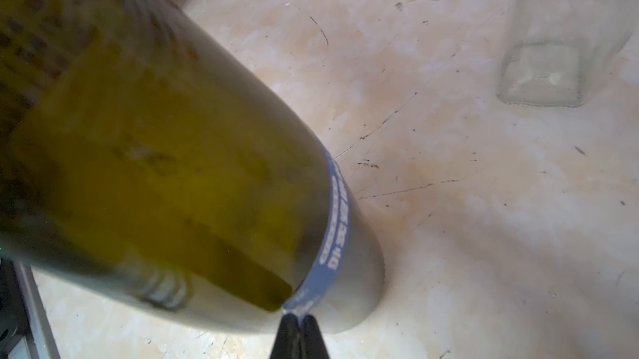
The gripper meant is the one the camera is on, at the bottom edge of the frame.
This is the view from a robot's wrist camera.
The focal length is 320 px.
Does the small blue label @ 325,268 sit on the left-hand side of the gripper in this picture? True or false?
False
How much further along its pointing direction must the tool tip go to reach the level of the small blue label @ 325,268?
About 0.014 metres.
